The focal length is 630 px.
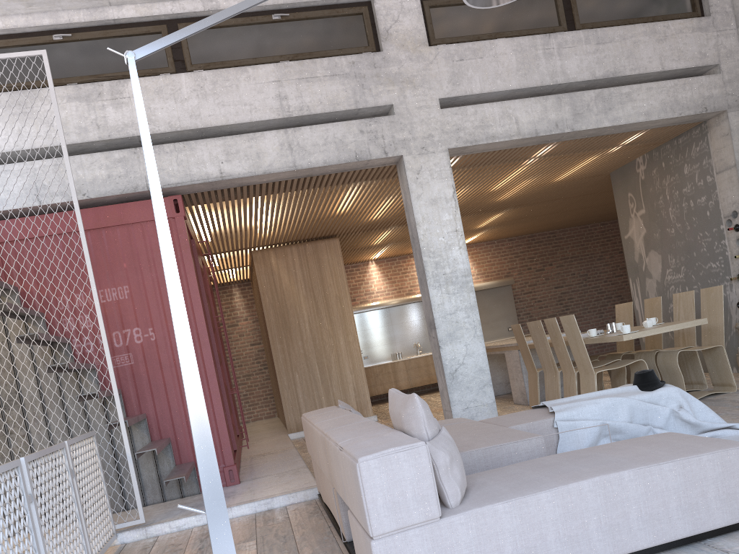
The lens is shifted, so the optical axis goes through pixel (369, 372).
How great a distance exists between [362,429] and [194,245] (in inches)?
192

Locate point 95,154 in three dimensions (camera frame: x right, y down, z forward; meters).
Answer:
(-2.75, -2.18, 6.35)

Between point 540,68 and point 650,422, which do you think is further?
point 540,68

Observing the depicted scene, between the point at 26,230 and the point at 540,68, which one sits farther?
the point at 540,68

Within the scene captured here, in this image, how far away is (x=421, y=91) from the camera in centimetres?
697

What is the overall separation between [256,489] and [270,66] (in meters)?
4.39

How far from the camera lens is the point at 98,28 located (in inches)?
253

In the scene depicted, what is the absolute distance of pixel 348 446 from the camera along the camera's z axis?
3.13m

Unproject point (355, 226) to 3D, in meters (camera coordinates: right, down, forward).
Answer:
(-0.23, -2.40, 10.43)

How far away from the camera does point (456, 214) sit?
7.04 m

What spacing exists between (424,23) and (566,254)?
9.82 m

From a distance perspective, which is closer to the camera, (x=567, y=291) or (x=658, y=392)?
(x=658, y=392)

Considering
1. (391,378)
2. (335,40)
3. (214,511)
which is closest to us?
(214,511)

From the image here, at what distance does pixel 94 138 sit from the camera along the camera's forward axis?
635 centimetres

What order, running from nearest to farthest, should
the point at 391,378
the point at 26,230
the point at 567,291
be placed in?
1. the point at 26,230
2. the point at 391,378
3. the point at 567,291

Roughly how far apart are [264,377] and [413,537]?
1194cm

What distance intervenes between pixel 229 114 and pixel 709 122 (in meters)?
5.92

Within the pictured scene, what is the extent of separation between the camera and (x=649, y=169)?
9218mm

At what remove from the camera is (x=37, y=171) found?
6.25m

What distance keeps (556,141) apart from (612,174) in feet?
9.88

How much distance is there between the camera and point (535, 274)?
1568cm

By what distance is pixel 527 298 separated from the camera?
15637 millimetres

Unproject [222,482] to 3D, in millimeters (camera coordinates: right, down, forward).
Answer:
(-1550, 1168, 6681)
